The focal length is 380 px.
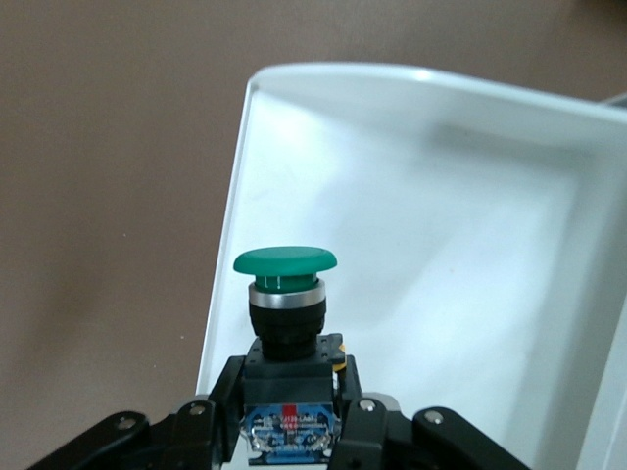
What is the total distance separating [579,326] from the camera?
216mm

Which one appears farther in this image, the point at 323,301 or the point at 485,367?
the point at 485,367

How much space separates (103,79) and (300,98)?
0.578 ft

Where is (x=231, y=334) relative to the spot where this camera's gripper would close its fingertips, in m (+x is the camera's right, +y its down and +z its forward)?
(-0.039, -0.002, 0.060)

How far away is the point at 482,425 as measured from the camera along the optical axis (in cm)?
23.4

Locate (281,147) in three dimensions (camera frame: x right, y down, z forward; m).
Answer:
(-0.019, -0.051, 0.216)

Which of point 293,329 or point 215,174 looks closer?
point 293,329

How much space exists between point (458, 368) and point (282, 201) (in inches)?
5.81

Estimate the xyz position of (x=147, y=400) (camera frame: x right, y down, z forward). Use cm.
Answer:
(-14.4, 14.1, 32.2)

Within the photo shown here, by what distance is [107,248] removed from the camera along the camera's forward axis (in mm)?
304

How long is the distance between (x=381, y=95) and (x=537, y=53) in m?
0.160

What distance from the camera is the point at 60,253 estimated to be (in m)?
0.305

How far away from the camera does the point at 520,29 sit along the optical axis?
0.282 metres

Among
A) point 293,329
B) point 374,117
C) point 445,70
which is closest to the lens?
point 293,329

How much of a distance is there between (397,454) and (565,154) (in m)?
0.197

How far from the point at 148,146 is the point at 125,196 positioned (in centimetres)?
4.4

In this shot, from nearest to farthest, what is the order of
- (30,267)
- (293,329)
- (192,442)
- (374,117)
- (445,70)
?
(192,442) → (293,329) → (374,117) → (445,70) → (30,267)

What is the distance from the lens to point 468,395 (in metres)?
0.232

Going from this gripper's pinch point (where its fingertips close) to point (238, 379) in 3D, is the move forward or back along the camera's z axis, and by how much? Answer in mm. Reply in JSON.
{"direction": "back", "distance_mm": 23}

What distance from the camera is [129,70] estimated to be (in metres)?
0.287

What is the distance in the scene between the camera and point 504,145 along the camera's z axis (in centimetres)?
21.6

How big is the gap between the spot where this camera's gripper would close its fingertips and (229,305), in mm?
73

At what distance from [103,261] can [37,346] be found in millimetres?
95

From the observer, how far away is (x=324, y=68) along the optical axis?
26.3 centimetres

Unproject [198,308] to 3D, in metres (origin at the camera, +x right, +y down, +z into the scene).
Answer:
(-0.096, 0.059, 0.310)

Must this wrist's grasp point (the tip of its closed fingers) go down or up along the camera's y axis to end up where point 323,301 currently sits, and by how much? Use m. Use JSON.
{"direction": "up", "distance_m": 0.035}
